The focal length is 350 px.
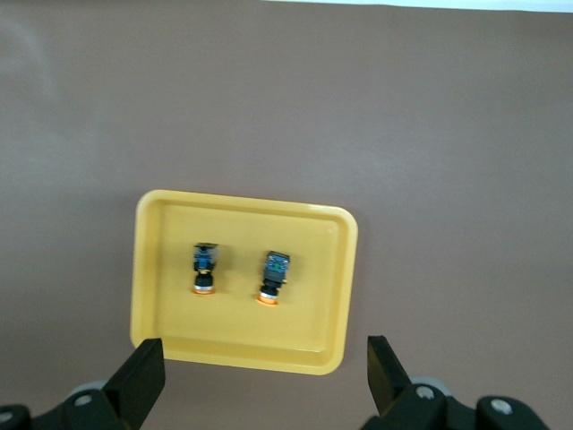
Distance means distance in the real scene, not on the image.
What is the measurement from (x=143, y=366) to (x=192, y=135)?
456 mm

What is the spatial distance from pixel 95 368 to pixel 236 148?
1.436 feet

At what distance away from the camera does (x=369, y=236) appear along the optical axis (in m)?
0.541

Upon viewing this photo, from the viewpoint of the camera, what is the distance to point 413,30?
1.675 ft

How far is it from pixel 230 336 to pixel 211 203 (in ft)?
0.723

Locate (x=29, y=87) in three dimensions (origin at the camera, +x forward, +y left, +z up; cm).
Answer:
(53.5, 40.5, 20.1)

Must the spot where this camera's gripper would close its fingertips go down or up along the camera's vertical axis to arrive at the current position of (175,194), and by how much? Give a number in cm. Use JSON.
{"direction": "up", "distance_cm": 9.2}

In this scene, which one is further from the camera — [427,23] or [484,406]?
[427,23]

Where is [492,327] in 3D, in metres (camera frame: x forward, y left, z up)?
(0.547, -0.325, -0.177)

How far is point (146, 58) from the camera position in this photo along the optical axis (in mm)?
527

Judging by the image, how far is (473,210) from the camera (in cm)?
53.1

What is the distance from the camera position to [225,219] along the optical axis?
0.546 m

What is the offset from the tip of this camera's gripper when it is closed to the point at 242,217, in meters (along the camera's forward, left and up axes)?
(0.381, 0.062, 0.059)

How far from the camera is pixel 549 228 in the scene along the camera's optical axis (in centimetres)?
53.0

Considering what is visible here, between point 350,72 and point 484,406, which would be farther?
point 350,72

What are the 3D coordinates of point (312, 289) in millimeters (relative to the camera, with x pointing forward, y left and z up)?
(552, -37, -117)

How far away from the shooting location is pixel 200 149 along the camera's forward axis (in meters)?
0.537

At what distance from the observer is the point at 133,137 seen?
53.8cm

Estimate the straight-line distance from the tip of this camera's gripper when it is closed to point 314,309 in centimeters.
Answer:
40.5

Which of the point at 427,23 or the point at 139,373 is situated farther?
the point at 427,23

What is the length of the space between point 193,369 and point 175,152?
0.355 m

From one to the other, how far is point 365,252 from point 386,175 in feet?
0.405

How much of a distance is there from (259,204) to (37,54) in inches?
16.41

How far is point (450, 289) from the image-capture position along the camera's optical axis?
54.4cm

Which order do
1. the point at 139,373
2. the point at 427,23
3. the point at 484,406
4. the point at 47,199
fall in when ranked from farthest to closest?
1. the point at 47,199
2. the point at 427,23
3. the point at 139,373
4. the point at 484,406

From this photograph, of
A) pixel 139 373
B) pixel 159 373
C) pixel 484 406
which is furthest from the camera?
pixel 159 373

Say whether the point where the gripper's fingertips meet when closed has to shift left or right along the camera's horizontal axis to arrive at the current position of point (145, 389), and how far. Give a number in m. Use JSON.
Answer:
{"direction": "left", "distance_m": 0.044}
